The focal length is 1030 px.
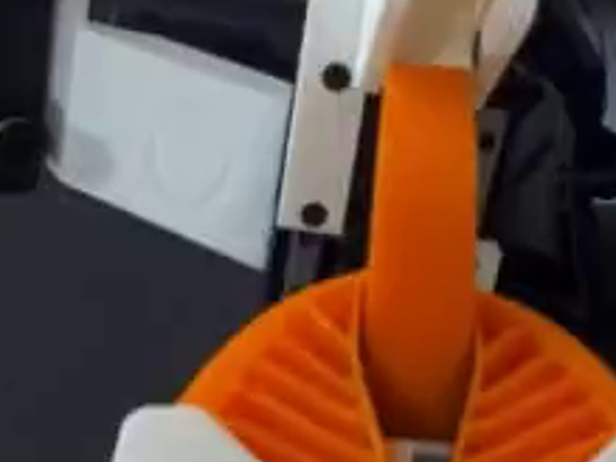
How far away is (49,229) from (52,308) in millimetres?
270

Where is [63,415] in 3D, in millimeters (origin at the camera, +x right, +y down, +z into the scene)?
(-567, 431, 2444)

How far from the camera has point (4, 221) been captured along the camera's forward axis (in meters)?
2.851

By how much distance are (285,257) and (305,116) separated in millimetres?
49

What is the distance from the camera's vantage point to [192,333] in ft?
8.531

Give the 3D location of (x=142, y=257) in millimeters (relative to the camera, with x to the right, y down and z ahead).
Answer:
(-436, 72, 2770)

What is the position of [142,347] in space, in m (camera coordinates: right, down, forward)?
(-0.406, 0.289, 2.572)

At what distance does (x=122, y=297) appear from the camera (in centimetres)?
267.5

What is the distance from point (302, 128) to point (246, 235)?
4.9 cm

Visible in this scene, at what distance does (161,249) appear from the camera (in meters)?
2.787

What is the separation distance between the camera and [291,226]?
0.302 meters

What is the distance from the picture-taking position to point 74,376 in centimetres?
251.6

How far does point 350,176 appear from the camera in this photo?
0.289m

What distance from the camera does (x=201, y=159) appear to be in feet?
1.072

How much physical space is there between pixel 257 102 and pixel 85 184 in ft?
0.240

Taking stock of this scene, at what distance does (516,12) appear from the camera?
23.5cm
